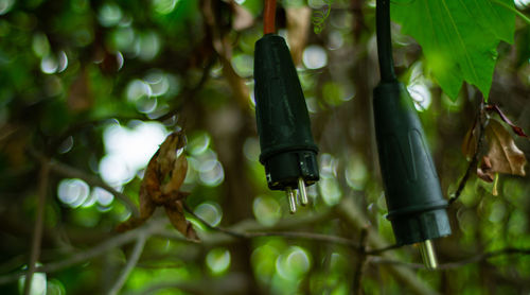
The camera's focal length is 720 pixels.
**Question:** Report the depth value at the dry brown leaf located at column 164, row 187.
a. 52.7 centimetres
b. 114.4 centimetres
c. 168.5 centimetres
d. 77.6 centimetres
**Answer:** a

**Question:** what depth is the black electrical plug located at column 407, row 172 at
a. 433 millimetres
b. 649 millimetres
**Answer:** a

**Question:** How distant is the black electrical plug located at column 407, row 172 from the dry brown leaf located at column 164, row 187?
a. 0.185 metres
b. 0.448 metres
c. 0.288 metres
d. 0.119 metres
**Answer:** a

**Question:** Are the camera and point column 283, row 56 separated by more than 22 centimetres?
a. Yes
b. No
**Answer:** a

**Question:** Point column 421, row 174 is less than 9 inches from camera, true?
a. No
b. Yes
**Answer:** a

